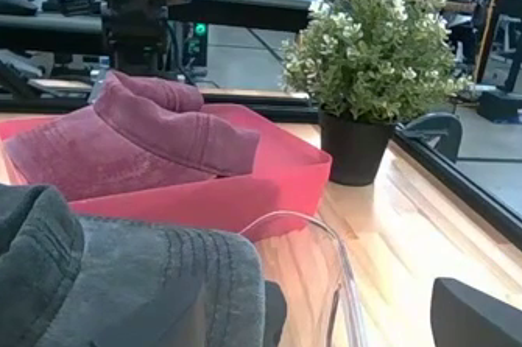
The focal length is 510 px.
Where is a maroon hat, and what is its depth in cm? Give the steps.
Pixel: (122, 147)
Opposite edges: (6, 153), (223, 119)
Size in the image = √((223 − 6)² + (153 − 119)²) = 220 px
True size ≈ 16.8 cm
Distance = focal length × true size / size in the image = 510 × 16.8 / 220 = 38.9 cm
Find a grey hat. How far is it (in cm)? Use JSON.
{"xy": [47, 273], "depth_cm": 18.4}
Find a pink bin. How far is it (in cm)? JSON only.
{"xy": [215, 204], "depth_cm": 39.8}
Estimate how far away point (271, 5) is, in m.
1.013
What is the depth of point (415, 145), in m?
0.685
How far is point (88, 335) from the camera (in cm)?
18.0
